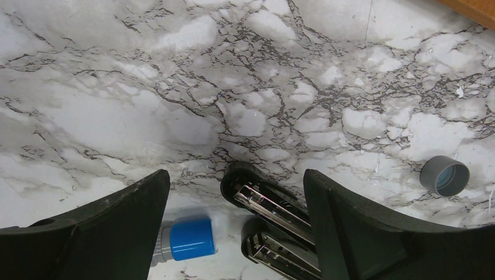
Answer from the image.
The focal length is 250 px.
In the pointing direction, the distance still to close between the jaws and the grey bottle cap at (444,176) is 4 centimetres.
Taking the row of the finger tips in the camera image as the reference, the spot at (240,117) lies above it.
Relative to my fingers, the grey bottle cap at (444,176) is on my right.
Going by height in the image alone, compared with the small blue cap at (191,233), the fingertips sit higher.
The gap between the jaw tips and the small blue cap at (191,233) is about 7 centimetres.
